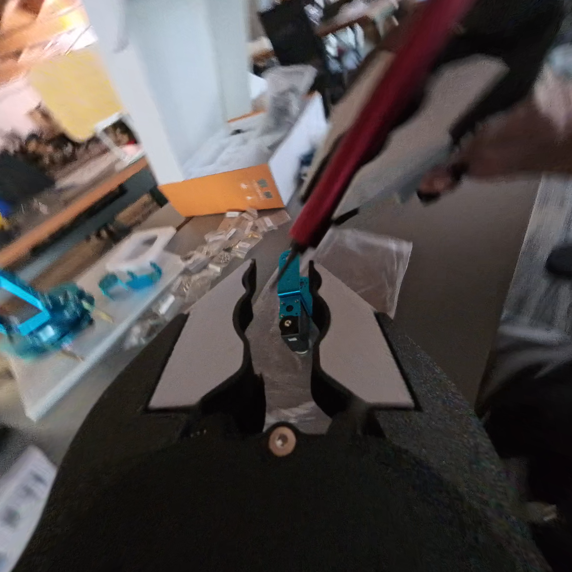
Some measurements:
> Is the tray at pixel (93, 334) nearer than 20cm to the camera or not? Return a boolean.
false
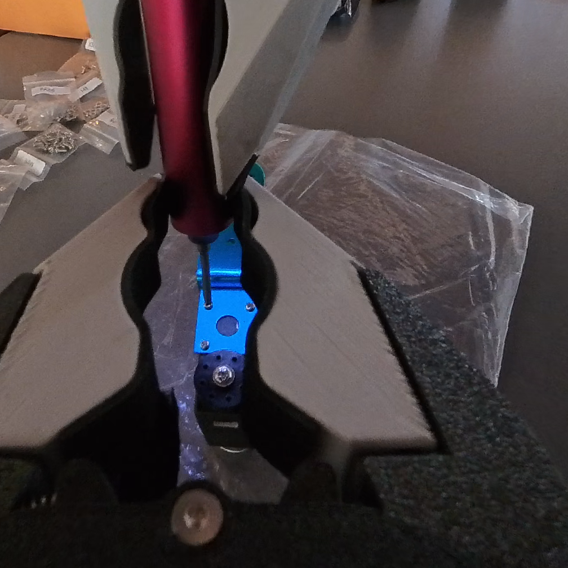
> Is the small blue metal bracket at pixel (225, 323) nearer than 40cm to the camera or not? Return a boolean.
true
